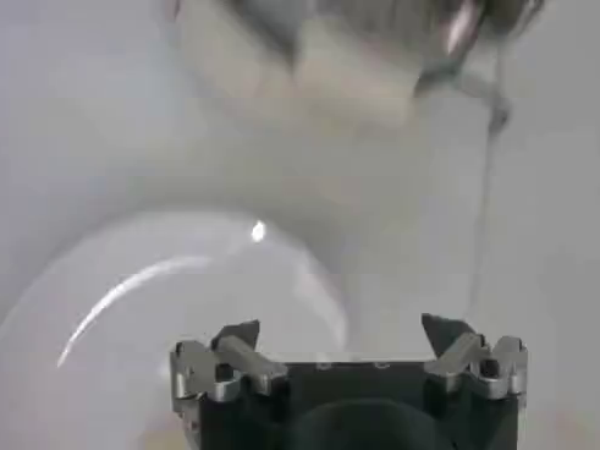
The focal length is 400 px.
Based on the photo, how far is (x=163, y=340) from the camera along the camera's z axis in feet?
1.211

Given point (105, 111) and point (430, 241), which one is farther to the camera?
point (430, 241)

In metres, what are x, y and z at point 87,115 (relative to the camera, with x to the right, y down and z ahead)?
(-0.191, -0.098, 0.370)

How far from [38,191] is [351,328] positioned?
33.0cm

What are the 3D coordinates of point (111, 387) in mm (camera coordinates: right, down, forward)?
(-163, 140, 351)

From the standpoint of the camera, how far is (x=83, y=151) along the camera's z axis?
0.367 metres

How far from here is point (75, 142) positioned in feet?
1.196

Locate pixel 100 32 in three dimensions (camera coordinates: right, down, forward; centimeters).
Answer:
(-18.5, -17.9, 38.2)

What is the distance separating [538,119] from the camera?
1.674 feet

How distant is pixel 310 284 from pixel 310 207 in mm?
84

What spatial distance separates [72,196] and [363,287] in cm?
30.5

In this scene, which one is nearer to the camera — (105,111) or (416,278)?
(105,111)

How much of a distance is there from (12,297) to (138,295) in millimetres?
95

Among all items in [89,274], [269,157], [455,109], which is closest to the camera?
[89,274]

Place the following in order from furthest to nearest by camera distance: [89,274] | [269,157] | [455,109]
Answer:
1. [455,109]
2. [269,157]
3. [89,274]

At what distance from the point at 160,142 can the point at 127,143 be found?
0.029m

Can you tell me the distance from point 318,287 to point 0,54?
0.354 meters

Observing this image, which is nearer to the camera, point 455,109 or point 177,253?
point 177,253

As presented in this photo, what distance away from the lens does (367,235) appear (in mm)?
464

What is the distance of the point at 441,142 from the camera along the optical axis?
0.517 m

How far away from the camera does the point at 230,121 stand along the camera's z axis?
1.367 ft

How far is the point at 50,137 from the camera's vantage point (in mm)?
359

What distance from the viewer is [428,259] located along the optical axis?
49.3cm
